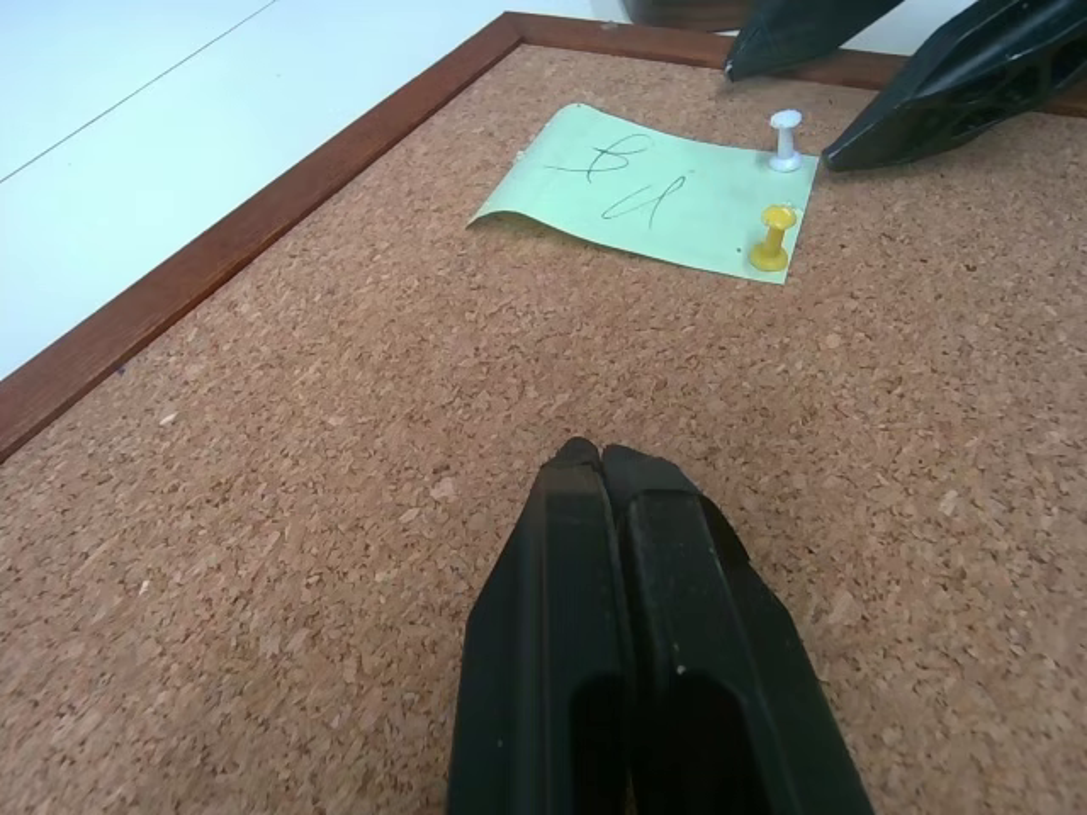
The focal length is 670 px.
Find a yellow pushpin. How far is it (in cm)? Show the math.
Pixel: (768, 255)
Opposite edges: (766, 270), (779, 206)
Span in the image = √((779 − 766)² + (270 − 206)²) = 65 px
Physical span ≈ 1.3 cm
Depth = focal length × physical span / span in the image = 670 × 1.3 / 65 = 13.4 cm
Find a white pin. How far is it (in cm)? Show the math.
Pixel: (787, 160)
Opposite edges: (785, 111), (785, 172)
Span in the image = 172 − 111 = 61 px
Physical span ≈ 1.4 cm
Depth = focal length × physical span / span in the image = 670 × 1.4 / 61 = 15.4 cm
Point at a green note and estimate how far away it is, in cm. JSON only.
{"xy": [605, 179], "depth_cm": 16.1}
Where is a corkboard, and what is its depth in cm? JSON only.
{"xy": [250, 539], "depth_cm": 10.5}
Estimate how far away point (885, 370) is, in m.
0.115
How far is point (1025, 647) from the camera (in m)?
0.084
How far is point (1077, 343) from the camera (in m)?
0.115
